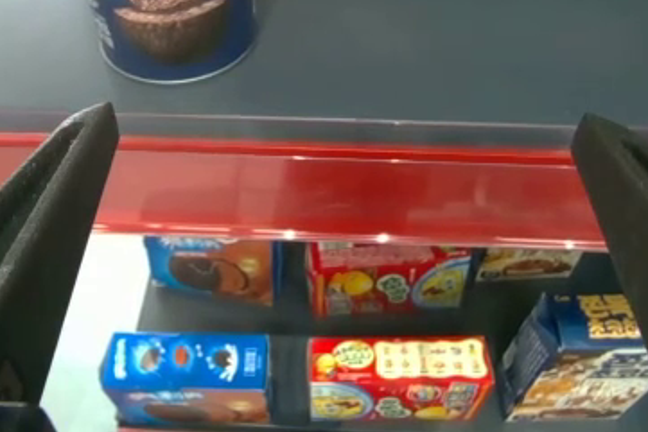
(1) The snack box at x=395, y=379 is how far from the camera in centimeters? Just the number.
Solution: 46.3
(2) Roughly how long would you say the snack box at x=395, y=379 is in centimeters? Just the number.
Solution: 14.4
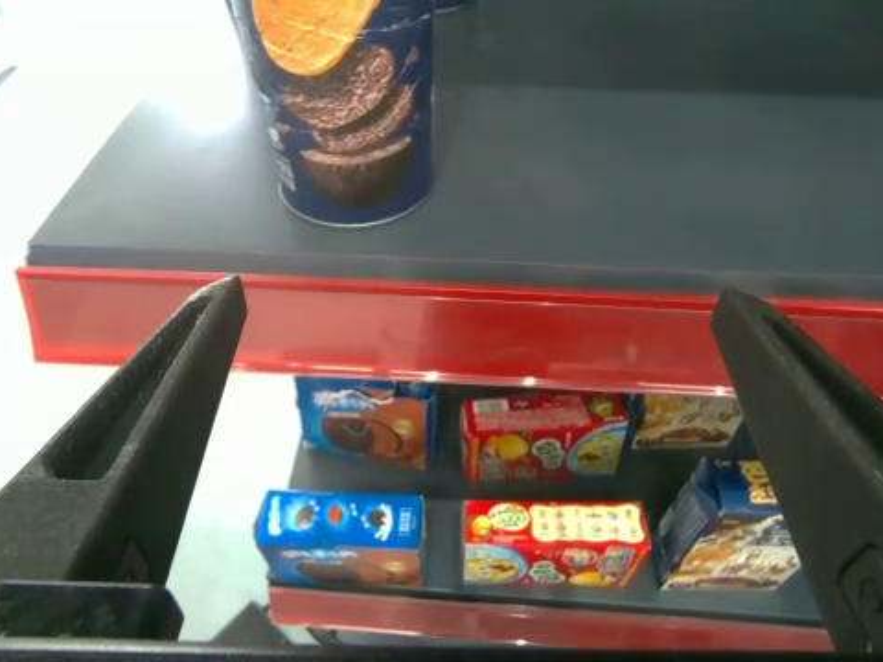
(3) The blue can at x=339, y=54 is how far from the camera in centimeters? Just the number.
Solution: 19.3
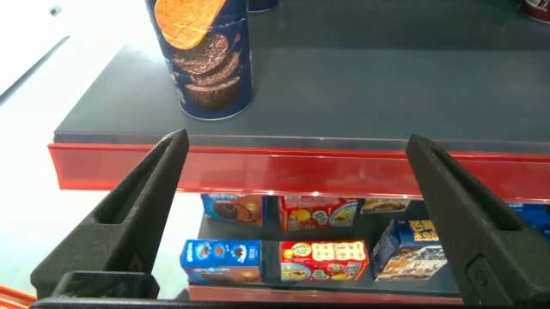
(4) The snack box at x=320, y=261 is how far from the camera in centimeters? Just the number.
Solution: 46.3
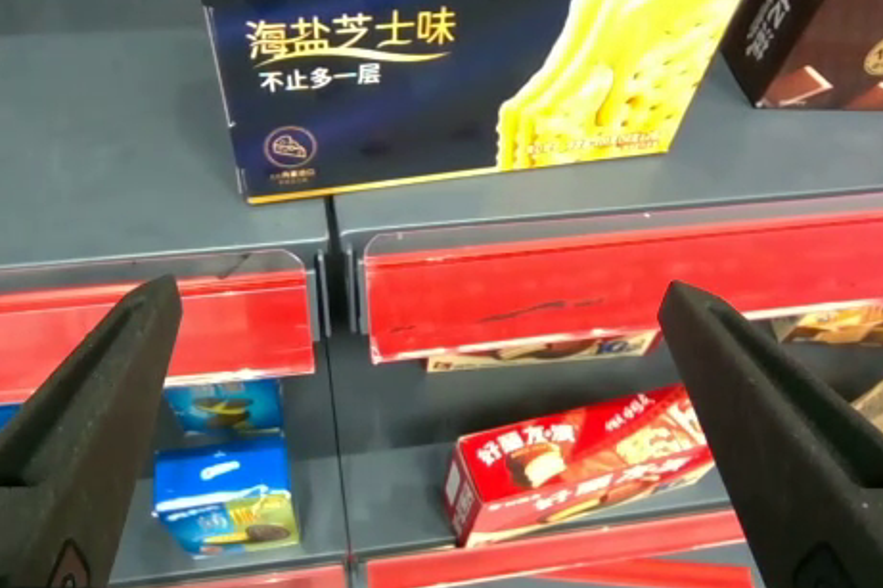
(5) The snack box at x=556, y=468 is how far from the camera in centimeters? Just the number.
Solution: 48.7
